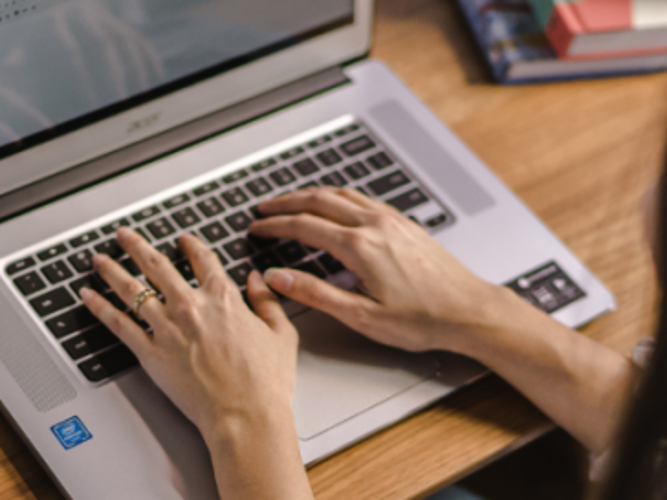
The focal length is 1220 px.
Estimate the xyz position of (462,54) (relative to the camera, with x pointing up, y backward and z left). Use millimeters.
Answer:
(173, -1097, -112)

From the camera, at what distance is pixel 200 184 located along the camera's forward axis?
0.93 m

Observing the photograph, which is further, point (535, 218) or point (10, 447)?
point (535, 218)

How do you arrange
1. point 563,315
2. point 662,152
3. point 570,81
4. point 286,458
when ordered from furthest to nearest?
point 570,81 > point 563,315 > point 286,458 > point 662,152

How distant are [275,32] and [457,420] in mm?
335

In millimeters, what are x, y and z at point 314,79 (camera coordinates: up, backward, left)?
(141, -1017, 17)

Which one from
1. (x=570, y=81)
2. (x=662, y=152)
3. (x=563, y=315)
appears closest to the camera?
(x=662, y=152)

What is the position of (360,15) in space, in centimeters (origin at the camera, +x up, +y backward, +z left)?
(19, -101, -2)

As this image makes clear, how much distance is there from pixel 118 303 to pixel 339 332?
16 cm

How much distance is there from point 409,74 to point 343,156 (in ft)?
0.45

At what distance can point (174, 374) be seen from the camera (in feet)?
2.58

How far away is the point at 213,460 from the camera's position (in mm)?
758

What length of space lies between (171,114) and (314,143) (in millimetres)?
118

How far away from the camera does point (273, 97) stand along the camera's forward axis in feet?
3.26

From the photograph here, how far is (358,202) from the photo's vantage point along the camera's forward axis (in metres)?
0.90

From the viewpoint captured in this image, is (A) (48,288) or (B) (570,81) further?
(B) (570,81)

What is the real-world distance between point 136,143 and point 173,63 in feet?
0.23

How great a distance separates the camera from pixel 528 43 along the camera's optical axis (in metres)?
1.08

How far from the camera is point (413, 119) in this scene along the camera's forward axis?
1.01 meters

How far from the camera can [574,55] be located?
42.3 inches

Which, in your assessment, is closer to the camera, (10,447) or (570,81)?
(10,447)

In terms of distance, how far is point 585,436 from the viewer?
0.85 m

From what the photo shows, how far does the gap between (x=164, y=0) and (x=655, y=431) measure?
48 cm
